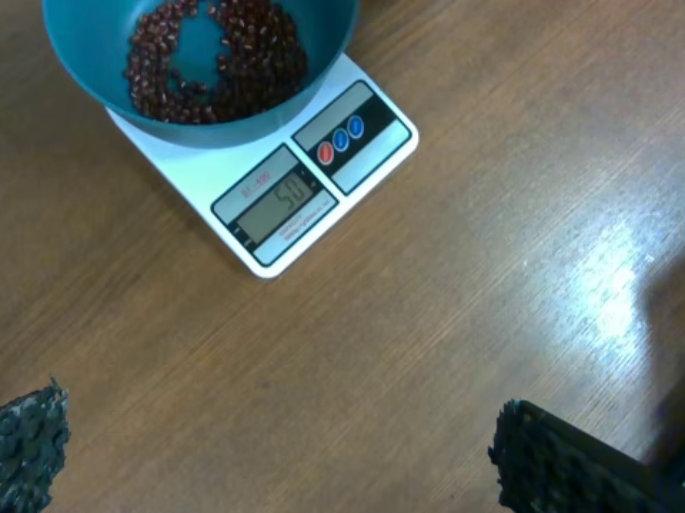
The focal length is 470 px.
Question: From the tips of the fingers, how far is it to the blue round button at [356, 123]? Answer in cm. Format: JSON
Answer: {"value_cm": 26.5}

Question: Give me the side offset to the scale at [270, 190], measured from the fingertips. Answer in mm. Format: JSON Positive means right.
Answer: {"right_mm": -12}

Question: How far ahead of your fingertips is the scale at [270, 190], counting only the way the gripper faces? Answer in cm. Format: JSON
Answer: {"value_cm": 22.9}

